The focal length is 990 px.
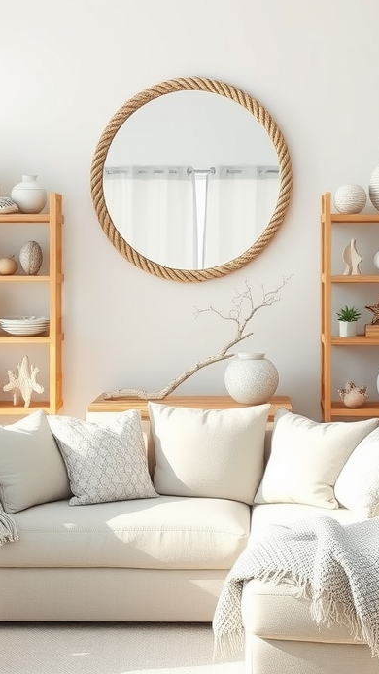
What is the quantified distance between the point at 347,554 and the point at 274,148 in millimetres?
2443

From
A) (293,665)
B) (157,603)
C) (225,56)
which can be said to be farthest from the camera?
(225,56)

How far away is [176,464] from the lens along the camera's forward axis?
13.5 feet

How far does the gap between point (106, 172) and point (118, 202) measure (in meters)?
0.16

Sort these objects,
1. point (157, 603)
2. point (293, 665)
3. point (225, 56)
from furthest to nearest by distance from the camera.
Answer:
point (225, 56)
point (157, 603)
point (293, 665)

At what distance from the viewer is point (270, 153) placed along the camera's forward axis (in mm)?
4837

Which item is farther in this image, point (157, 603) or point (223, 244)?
point (223, 244)

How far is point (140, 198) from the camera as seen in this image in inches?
192

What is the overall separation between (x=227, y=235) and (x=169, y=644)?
210cm

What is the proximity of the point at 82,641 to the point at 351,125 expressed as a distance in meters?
2.74

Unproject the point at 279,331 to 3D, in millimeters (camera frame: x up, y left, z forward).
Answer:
(29, -445, 4909)

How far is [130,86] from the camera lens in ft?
16.0

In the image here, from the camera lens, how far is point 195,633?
365cm

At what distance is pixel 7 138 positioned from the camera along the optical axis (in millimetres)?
4911

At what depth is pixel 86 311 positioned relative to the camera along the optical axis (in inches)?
195

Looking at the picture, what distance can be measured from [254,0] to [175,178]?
3.09 feet

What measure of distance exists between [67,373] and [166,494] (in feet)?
3.59

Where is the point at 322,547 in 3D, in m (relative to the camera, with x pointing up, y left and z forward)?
(-0.63, -0.40, 3.00)

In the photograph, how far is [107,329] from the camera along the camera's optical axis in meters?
4.95

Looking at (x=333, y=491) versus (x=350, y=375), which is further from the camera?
(x=350, y=375)

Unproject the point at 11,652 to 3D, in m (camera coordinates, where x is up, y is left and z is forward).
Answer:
(-1.10, 0.62, 3.45)

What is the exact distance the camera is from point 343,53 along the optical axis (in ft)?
15.8

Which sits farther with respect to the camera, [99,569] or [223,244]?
[223,244]
